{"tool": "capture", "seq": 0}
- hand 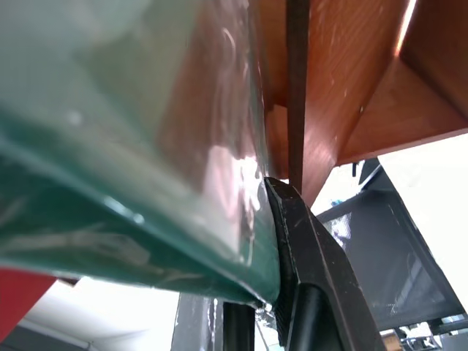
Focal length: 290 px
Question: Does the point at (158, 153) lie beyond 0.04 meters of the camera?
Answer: yep

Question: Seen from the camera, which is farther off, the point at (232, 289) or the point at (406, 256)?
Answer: the point at (406, 256)

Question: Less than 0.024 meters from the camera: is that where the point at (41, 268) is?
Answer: nope

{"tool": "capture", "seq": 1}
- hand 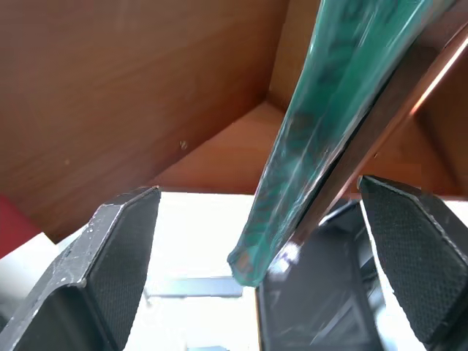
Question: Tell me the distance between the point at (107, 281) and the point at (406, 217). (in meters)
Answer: about 0.079 meters

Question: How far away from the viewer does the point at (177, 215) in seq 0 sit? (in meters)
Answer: about 0.060 meters

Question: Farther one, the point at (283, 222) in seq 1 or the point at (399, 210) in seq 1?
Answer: the point at (283, 222) in seq 1

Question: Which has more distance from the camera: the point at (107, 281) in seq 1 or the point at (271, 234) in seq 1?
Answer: the point at (271, 234) in seq 1

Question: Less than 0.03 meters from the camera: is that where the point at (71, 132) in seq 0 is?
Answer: nope

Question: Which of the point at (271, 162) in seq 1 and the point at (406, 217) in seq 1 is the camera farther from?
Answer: the point at (271, 162) in seq 1

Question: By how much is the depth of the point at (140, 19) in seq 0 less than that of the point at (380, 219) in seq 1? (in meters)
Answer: 0.031 meters

